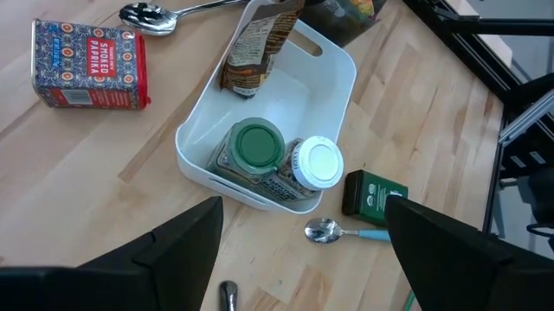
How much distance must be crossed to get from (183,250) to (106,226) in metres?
0.225

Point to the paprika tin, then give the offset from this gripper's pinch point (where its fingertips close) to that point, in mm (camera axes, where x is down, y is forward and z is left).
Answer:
[86, 64], offset (-99, 126, 174)

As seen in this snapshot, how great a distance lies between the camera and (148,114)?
29.0cm

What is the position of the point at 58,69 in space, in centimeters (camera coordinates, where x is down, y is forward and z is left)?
(-7.2, 22.5, 18.0)

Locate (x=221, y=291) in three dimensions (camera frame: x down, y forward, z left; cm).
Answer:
(13.2, 27.6, 5.8)

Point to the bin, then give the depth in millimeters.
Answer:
(333,73), 350 millimeters

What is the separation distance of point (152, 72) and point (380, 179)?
300mm

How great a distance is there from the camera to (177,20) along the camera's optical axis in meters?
0.325

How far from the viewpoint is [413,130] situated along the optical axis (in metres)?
0.457

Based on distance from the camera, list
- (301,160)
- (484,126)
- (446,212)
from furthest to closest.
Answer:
(484,126) > (446,212) > (301,160)

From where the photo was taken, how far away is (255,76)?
0.305 meters

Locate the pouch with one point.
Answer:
(255,47)

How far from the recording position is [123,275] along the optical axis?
0.163ft

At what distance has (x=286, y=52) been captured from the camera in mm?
359

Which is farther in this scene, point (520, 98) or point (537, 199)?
point (537, 199)

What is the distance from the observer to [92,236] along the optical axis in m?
0.245

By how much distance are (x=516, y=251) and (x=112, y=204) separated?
28.5 cm

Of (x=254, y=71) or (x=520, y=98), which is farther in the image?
(x=520, y=98)

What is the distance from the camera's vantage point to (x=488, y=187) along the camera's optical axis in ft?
1.661

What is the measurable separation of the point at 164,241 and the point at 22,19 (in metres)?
0.326
